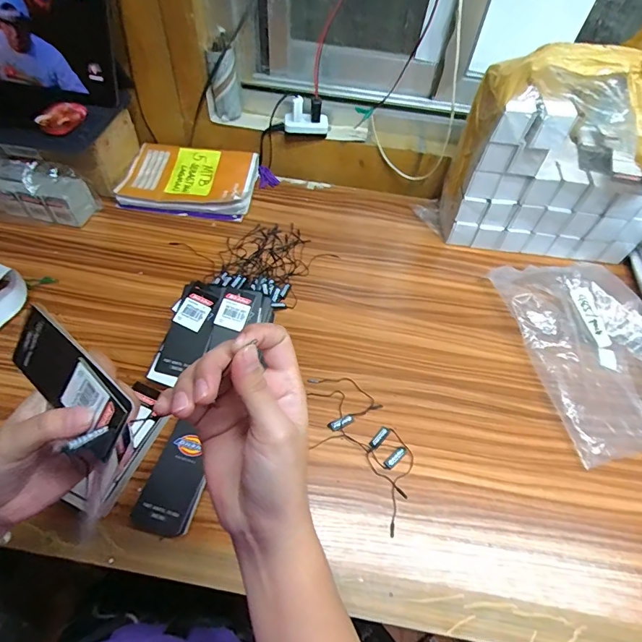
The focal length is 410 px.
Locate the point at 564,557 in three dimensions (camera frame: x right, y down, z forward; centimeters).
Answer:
(23.5, 22.8, 39.5)

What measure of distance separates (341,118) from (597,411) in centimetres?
60.7

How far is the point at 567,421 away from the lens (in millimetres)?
471

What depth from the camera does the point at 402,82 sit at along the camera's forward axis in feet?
2.176

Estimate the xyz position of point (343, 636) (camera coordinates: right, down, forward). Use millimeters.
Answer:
(13, 191, 247)

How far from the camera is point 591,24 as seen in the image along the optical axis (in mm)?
679

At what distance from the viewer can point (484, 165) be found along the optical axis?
0.541 meters

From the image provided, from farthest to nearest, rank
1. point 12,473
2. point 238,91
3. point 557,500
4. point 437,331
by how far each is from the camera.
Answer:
point 238,91 → point 437,331 → point 557,500 → point 12,473

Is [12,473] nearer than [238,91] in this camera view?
Yes

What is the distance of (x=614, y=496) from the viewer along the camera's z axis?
43.0cm

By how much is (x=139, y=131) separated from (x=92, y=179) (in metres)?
0.128

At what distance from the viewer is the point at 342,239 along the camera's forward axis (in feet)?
2.090

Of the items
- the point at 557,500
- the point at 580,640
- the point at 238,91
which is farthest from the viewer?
the point at 238,91

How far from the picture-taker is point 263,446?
21.7cm

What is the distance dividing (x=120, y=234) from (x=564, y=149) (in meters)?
0.658

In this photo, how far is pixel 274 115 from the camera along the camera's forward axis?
26.14 inches

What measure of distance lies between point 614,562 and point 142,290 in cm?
61.9

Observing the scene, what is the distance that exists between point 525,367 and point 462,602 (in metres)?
0.277

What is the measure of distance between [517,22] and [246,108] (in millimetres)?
432

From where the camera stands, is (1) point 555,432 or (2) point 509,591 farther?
(1) point 555,432

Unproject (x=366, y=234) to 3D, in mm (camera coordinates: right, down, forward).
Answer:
(71, -136, 644)

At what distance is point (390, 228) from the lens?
2.165 ft
